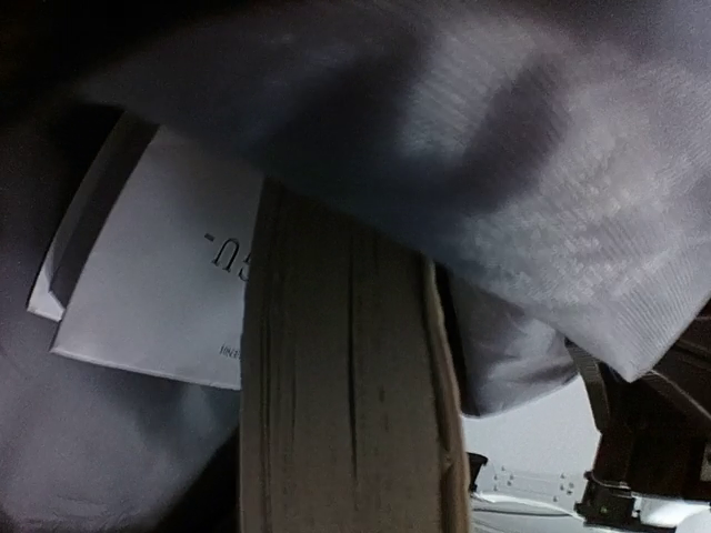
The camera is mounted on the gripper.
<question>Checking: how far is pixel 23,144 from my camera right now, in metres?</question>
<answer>Approximately 0.093 metres.</answer>
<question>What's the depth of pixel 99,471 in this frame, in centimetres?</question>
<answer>Its depth is about 14.7 centimetres.</answer>
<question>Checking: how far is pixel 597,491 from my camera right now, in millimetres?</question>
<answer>It's 341 millimetres away.</answer>
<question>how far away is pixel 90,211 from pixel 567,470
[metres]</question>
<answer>Around 0.889 metres, point to point.</answer>
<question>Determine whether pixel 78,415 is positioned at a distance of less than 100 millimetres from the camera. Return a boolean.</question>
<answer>False</answer>
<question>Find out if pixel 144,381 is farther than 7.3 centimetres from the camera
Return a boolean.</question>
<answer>True</answer>
